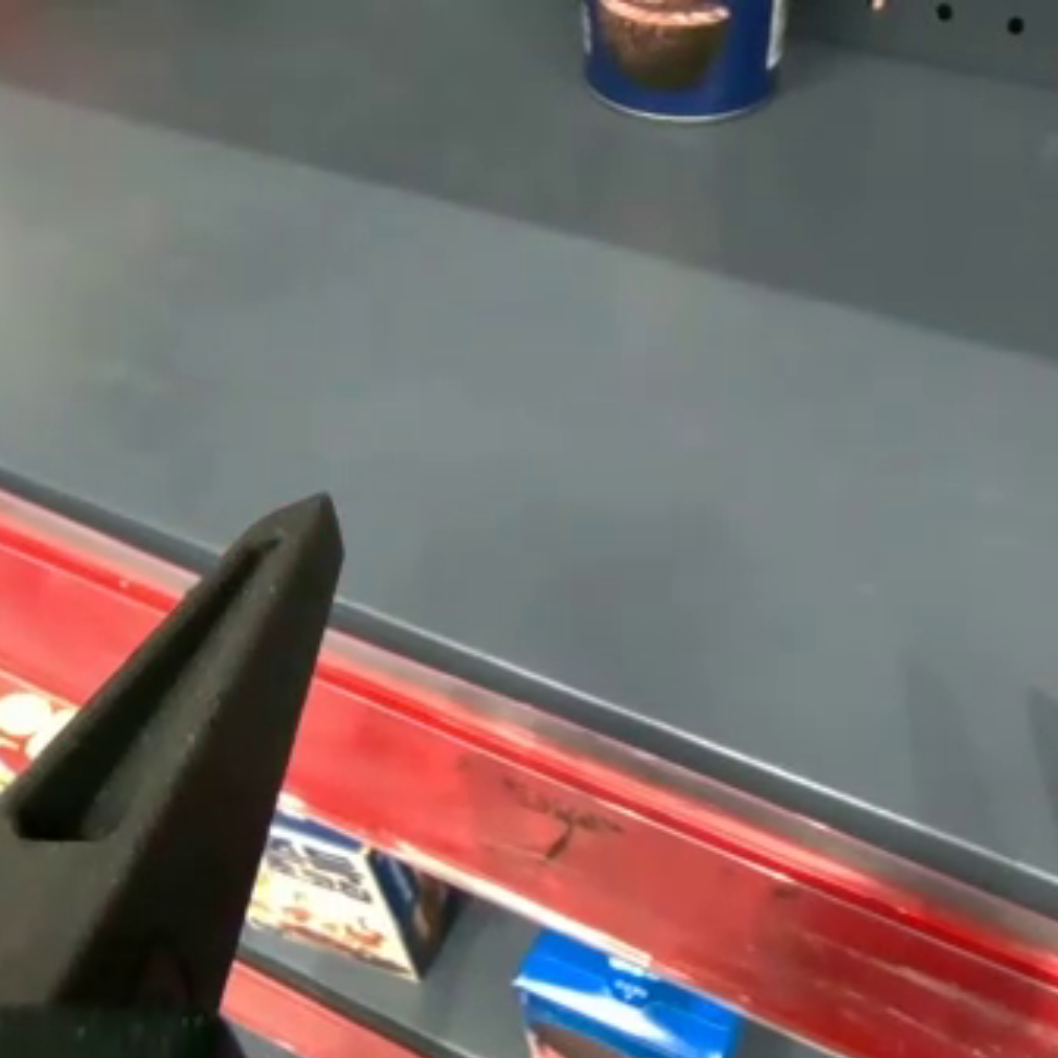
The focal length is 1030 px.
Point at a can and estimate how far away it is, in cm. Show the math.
Pixel: (682, 51)
Edges: (588, 61), (780, 61)
Span in the image = 780 - 588 = 192 px
Physical span ≈ 5.8 cm
Distance from the camera = focal length × physical span / span in the image = 1030 × 5.8 / 192 = 31.1 cm
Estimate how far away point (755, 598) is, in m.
0.19
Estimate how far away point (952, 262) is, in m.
0.25
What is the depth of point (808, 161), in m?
0.28
